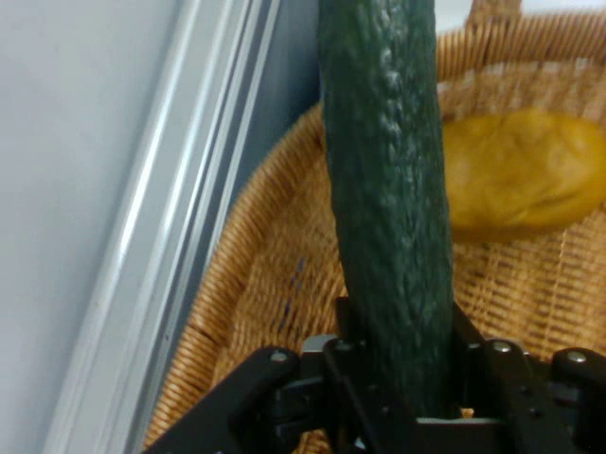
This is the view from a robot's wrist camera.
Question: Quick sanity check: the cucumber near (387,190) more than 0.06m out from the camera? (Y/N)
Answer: Y

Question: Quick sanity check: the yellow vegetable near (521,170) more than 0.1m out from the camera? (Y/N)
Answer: Y

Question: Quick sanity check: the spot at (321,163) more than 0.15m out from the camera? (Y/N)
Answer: Y

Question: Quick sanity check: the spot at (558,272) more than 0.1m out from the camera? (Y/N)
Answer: Y

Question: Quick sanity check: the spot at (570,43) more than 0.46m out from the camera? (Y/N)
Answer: N

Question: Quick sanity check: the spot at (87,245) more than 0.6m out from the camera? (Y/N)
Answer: N

